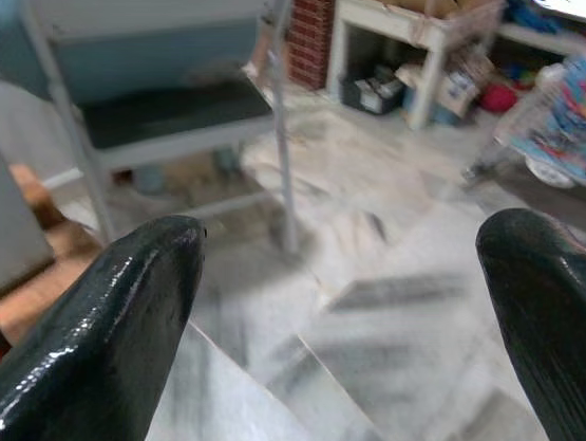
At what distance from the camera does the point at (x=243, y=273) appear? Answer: About 1.065 metres.
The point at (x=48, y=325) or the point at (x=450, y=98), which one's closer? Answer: The point at (x=48, y=325).
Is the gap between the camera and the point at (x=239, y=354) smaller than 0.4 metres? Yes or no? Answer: No.
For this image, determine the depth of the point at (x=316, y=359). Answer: About 0.904 metres.
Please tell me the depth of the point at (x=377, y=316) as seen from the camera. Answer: About 0.976 metres.
